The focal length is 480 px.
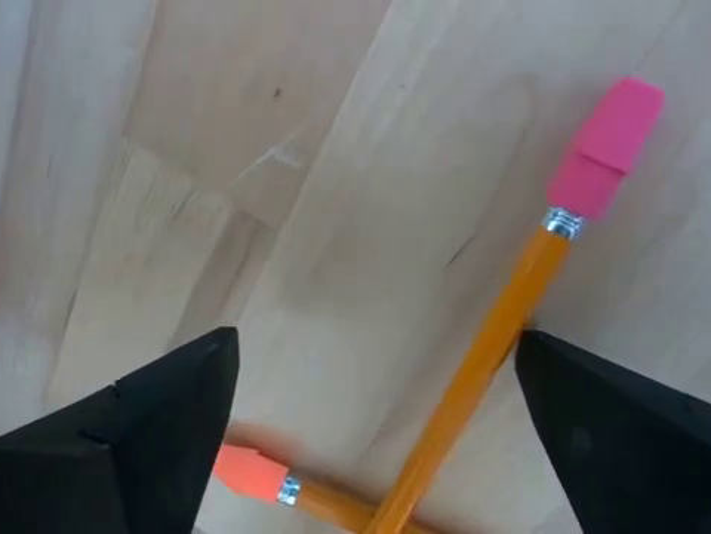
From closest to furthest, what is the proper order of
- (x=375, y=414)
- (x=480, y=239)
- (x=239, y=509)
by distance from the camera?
(x=480, y=239)
(x=375, y=414)
(x=239, y=509)

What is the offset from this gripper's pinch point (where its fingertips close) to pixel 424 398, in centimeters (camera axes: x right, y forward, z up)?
(1.1, 0.8, -1.2)

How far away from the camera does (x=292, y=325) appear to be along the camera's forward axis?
0.394 feet

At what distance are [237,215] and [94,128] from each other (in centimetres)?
4.2

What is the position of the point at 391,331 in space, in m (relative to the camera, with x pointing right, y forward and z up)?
(0.008, 0.114, -0.015)

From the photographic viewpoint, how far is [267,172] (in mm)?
108

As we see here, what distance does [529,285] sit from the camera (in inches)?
3.74

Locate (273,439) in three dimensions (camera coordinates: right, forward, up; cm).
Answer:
(-2.3, 13.4, -4.9)

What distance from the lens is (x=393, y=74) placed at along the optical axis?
0.095m

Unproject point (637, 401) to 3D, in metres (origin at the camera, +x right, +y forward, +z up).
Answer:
(0.042, 0.072, -0.020)

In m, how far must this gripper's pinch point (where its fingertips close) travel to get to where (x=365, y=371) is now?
0.012

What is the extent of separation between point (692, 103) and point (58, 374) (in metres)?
0.176

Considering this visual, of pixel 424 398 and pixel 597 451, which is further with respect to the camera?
pixel 424 398

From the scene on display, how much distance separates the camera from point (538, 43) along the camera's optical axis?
0.087 metres

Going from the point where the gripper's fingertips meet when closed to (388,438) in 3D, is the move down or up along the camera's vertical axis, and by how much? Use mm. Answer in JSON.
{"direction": "down", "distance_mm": 24}

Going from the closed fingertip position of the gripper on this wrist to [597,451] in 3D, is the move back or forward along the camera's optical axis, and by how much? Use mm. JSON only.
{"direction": "back", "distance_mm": 29}

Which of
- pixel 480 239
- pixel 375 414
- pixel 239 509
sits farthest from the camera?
pixel 239 509

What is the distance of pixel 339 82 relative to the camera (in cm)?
9.7

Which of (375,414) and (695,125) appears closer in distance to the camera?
(695,125)

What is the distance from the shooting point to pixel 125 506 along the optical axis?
60 millimetres

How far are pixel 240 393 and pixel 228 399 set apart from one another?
0.036 metres

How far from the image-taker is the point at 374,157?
3.98 inches

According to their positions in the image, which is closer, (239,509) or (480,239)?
(480,239)

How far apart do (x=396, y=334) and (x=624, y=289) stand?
0.159ft

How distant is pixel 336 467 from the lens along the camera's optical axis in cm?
13.2

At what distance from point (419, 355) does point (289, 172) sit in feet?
0.170

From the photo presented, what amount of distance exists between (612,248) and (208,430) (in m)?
0.085
